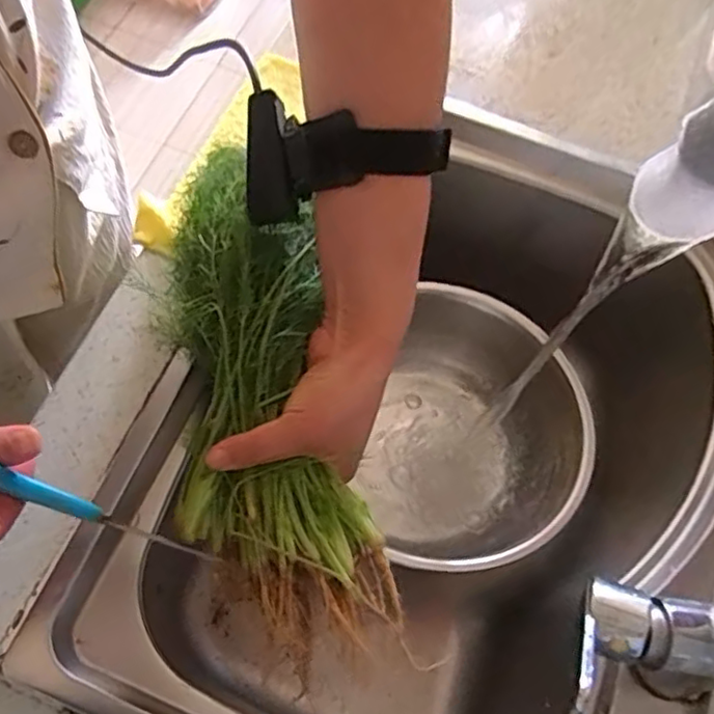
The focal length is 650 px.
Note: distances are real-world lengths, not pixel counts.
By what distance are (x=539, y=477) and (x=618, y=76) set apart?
0.376 meters

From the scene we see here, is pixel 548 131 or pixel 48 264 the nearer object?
pixel 48 264

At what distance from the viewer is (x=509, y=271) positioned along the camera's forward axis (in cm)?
70.2

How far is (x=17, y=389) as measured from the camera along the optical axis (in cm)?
55.3

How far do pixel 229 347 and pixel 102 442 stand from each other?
0.405 ft

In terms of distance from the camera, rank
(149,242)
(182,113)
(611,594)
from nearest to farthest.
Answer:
1. (611,594)
2. (149,242)
3. (182,113)

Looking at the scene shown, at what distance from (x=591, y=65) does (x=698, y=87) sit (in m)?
0.095

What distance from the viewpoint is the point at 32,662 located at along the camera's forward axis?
0.348 m

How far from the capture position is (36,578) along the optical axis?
14.89 inches

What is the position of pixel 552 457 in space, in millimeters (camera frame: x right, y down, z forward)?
(170, 94, 600)

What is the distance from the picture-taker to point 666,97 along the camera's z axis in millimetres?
681

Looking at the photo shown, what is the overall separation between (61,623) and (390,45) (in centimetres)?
36.6

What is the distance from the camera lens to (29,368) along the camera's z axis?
1.806ft

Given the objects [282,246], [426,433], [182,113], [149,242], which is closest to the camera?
[282,246]

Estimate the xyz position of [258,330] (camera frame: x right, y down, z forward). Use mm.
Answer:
(-62, -14, 401)

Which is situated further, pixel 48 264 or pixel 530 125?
pixel 530 125

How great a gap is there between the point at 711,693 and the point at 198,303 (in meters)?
0.403

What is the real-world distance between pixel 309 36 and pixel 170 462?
0.869 feet

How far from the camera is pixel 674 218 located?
313 mm

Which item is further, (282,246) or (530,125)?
(530,125)

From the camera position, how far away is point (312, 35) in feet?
1.194

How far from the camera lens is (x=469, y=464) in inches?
23.53

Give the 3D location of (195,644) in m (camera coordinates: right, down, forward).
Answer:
(-0.142, 0.253, 0.521)
